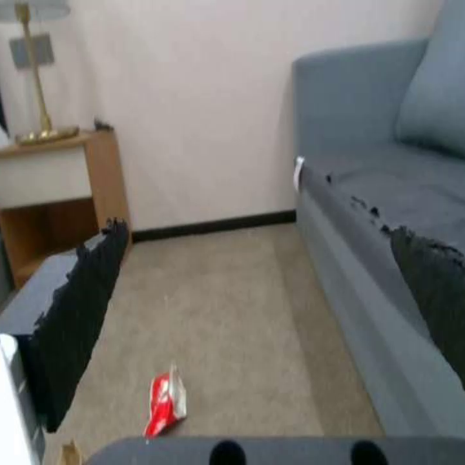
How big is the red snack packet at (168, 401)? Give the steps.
Real size ≈ 8.3 cm
Endpoints: (150, 399), (185, 404)
Size in pixels = √((185 − 150)² + (404 − 399)²) = 35 px
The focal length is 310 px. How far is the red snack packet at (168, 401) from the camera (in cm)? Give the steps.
Distance from the camera = focal length × real size ÷ size in pixels = 310 × 8.3 ÷ 35 = 73.5 cm
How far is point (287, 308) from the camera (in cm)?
100.7
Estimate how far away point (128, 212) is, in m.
1.541
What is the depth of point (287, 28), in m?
1.359
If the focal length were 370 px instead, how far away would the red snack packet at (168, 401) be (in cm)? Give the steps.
Distance from the camera = focal length × real size ÷ size in pixels = 370 × 8.3 ÷ 35 = 87.7 cm
